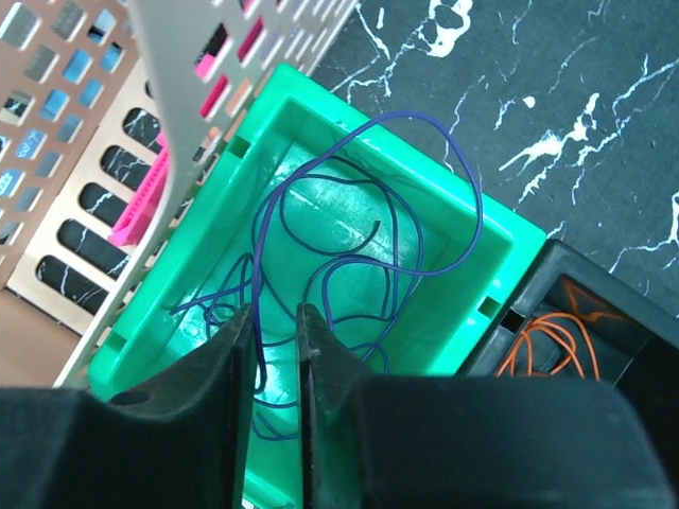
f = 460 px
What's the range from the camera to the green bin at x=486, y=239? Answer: Close to 7.4 in.
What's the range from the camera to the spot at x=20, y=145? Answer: Close to 7.7 in.
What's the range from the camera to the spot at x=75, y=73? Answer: Close to 8.1 in.
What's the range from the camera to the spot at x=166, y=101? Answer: Close to 4.3 in.
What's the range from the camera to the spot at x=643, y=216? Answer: Close to 10.3 in.
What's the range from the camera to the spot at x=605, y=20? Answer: Close to 10.0 in.
